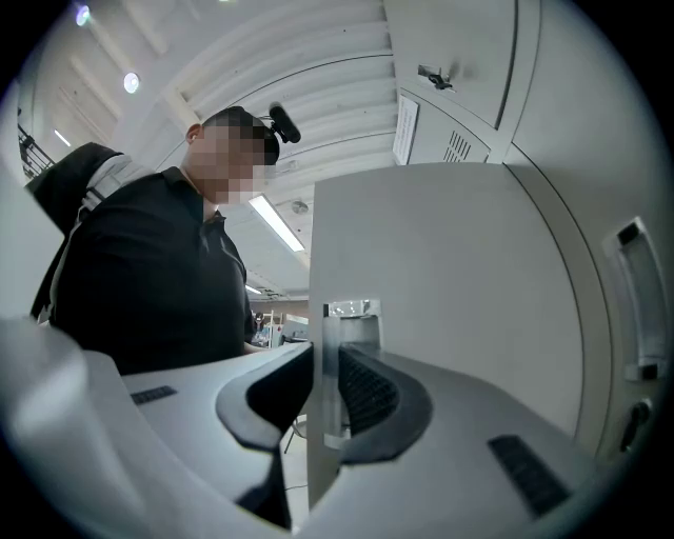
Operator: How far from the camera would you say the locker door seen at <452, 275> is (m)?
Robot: 0.099 m
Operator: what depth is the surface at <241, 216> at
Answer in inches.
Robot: 88.0 in
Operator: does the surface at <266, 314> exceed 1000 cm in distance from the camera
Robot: no
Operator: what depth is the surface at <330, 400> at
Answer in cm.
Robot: 10.1 cm
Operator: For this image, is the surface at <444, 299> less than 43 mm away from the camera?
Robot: no
